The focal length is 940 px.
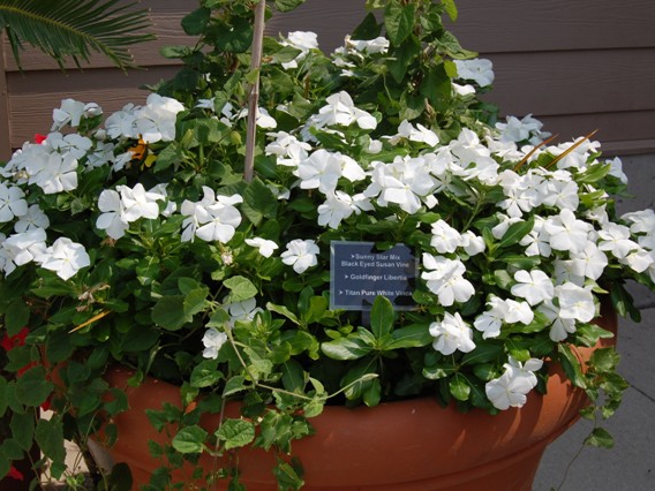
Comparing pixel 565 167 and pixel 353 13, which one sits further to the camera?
pixel 353 13

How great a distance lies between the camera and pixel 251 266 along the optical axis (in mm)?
1557

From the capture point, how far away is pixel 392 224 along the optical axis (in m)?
1.60

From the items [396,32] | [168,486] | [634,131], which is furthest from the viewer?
[634,131]

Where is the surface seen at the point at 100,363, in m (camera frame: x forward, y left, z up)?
(1.53, 0.37, -0.19)

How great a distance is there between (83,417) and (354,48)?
1.12 meters

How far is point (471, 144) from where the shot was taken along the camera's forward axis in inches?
69.8

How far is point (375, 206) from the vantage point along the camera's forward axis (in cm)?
164

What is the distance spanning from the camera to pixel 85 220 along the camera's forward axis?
175cm

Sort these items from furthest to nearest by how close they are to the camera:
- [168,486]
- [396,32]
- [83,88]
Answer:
[83,88] → [396,32] → [168,486]

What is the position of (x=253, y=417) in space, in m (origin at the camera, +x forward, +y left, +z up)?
(1.42, 0.11, -0.26)

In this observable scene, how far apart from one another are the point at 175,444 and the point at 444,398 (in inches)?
16.7

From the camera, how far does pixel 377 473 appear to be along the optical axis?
4.77 ft

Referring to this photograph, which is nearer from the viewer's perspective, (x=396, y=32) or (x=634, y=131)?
(x=396, y=32)

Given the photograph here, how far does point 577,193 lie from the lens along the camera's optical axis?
1781 mm

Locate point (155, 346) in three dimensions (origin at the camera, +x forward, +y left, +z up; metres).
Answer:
(1.53, 0.28, -0.16)

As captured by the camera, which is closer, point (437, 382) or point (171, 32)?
point (437, 382)

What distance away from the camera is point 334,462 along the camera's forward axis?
144 centimetres

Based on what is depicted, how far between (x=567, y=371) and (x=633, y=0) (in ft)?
7.07

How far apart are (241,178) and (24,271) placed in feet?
1.37

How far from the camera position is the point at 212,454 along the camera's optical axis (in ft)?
4.55

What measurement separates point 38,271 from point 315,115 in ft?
2.06

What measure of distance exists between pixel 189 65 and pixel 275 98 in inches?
7.7
